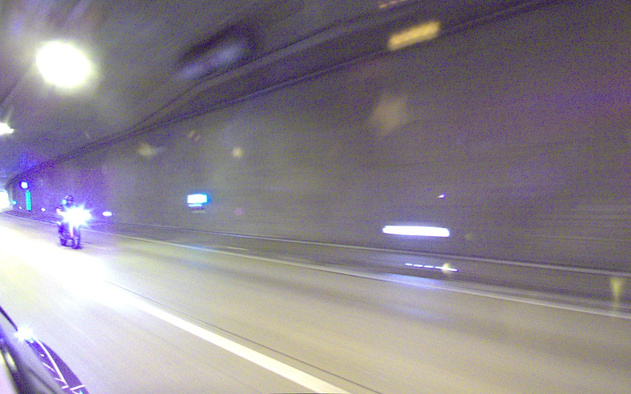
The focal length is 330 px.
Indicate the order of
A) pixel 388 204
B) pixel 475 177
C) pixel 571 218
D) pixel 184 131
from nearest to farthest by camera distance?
pixel 571 218, pixel 475 177, pixel 388 204, pixel 184 131

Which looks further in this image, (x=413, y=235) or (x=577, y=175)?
(x=413, y=235)

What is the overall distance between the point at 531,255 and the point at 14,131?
22.9 m

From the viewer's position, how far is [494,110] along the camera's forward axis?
6.32m

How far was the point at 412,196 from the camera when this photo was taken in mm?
7484

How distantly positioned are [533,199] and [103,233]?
1733 cm

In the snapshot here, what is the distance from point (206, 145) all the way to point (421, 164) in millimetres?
8643

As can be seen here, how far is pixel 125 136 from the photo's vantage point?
17.7m

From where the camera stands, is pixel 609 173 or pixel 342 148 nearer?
pixel 609 173

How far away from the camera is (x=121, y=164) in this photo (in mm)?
18565

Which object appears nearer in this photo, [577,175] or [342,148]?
[577,175]

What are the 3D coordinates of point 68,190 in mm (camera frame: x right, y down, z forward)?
(-19384, -388, 26256)

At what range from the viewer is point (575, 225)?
5637 mm

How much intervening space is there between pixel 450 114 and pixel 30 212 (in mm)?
48584

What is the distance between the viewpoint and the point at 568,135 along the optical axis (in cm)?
561

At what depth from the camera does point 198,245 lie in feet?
35.5

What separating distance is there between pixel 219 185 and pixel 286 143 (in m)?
3.75

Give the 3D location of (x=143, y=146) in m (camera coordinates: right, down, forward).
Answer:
(-8.42, -2.43, 16.49)

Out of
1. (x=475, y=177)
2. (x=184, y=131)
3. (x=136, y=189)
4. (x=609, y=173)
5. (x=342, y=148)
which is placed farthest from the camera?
(x=136, y=189)

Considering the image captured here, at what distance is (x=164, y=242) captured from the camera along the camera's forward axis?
11806 millimetres

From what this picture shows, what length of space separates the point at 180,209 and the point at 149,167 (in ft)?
11.4

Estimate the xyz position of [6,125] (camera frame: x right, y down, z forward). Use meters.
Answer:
(-14.31, -3.20, 15.44)

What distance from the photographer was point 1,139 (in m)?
19.0
